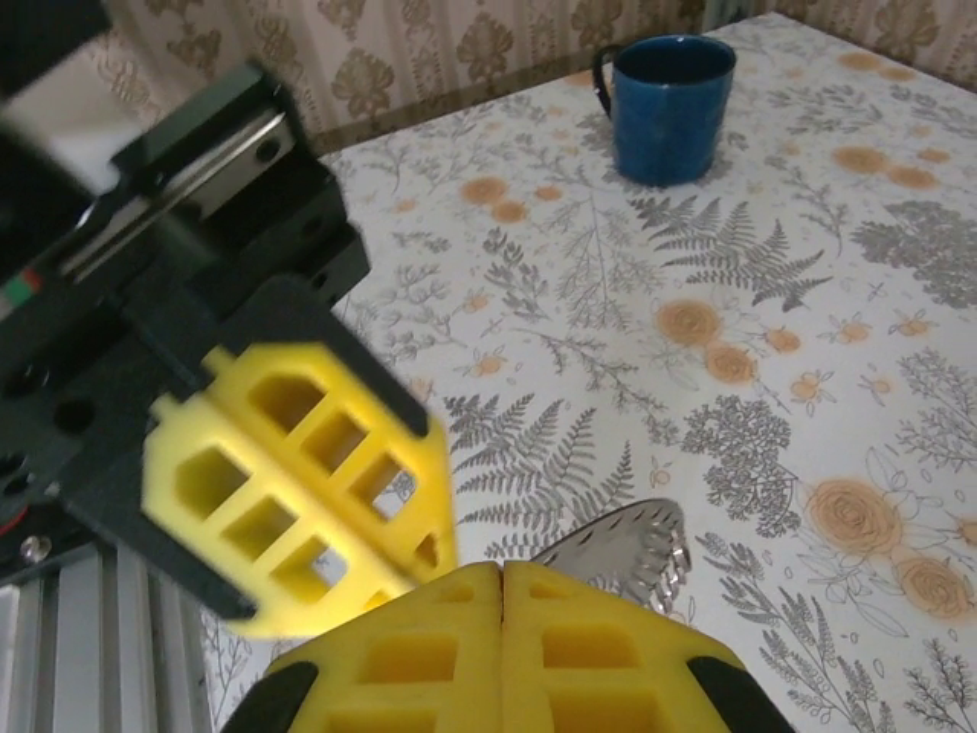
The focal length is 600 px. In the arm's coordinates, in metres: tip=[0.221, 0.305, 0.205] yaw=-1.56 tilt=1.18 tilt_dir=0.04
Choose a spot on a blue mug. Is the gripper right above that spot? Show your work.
Blue mug: pixel (667, 107)
Spot straight below the gripper: below the image
Offset right in the image ≈ 0.119 m
Offset up in the image ≈ 0.385 m
Image right, in the arm's axes = (cos(yaw), sin(yaw)) = (cos(-1.56), sin(-1.56)) = (0.011, -1.000)
Image up, in the arm's axes = (-sin(yaw), cos(yaw)) = (1.000, 0.011)
Move = offset right × image right + offset up × image up = 0.119 × (0.011, -1.000) + 0.385 × (1.000, 0.011) = (0.386, -0.115) m
Target = tip + move = (0.221, 0.305) + (0.386, -0.115) = (0.607, 0.190) m
Length of the move = √(0.386² + (-0.115)²) = 0.403 m
Lined up (within 0.02 m)? 0.403 ≥ 0.02, so no
